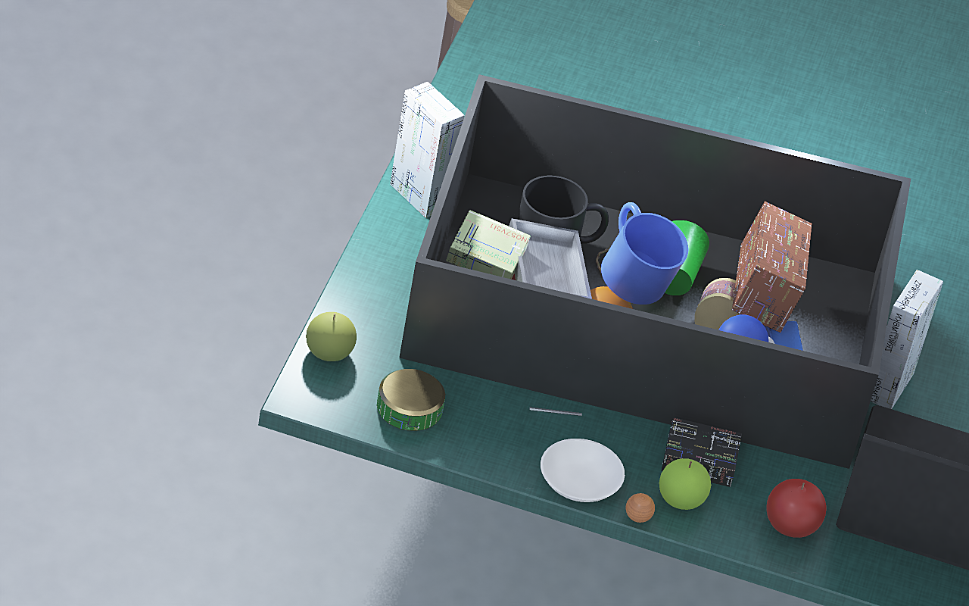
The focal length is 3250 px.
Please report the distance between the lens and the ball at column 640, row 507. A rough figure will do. 4.0 metres
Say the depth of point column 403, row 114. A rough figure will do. 4.4 metres
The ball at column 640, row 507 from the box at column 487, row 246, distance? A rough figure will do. 0.4 metres
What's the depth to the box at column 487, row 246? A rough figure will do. 4.2 metres
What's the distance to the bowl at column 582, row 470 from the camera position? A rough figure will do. 4.1 metres
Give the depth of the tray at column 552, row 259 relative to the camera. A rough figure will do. 4.3 metres
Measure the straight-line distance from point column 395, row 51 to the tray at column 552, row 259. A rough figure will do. 1.6 metres
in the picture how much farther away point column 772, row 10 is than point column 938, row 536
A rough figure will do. 0.8 metres
